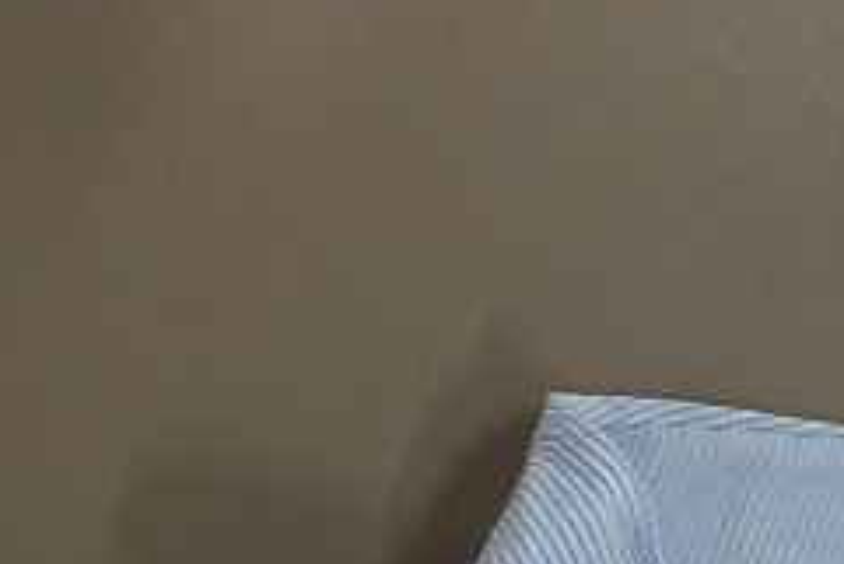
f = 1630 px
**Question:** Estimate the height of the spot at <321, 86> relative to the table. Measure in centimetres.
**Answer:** 0.0 cm

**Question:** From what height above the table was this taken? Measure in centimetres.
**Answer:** 33.5 cm

